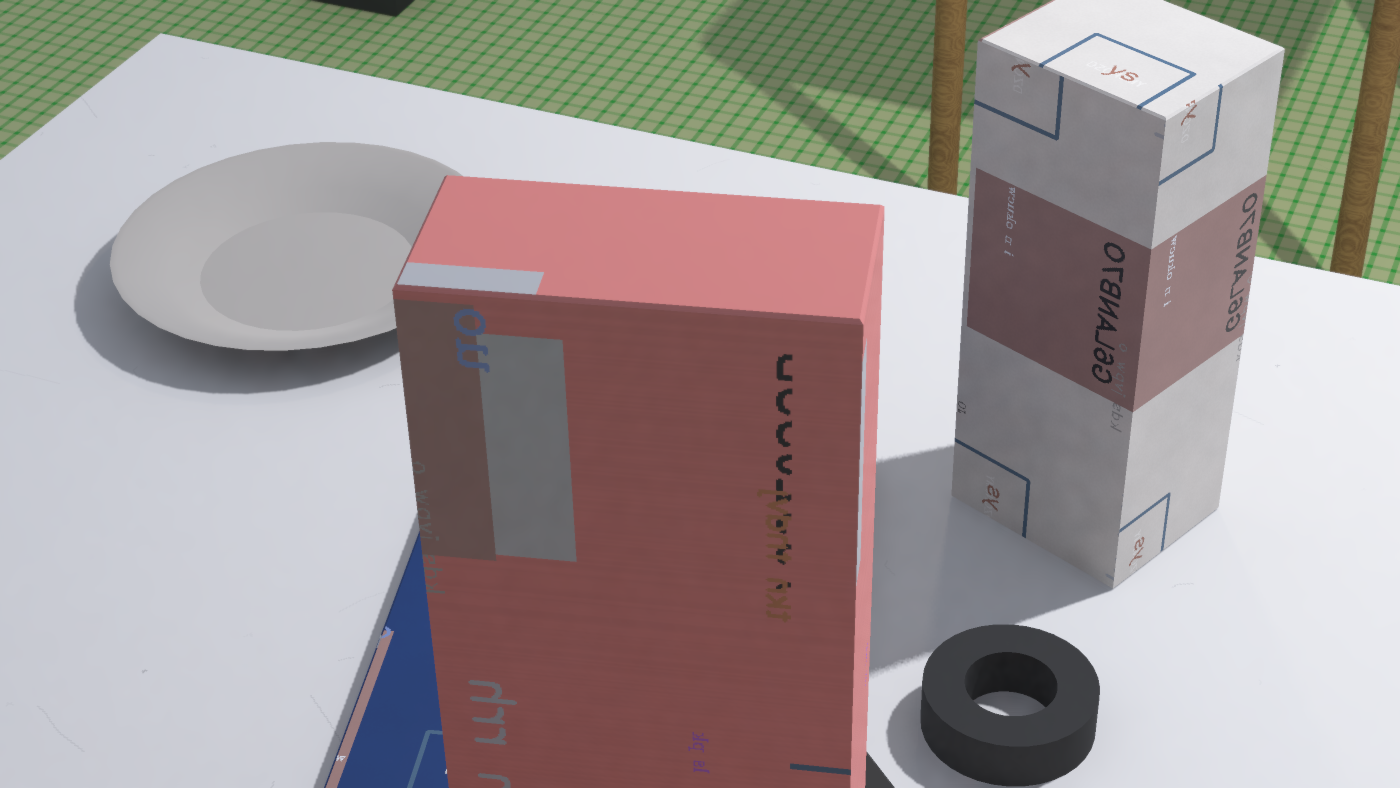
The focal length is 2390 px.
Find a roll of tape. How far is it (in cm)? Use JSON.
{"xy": [1005, 737], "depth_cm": 80.4}
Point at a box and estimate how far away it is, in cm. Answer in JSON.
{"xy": [1108, 272], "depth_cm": 82.0}
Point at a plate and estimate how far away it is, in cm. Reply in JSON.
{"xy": [278, 245], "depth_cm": 108.4}
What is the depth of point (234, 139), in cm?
116.9
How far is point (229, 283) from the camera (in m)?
1.060
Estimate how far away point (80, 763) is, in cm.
82.8
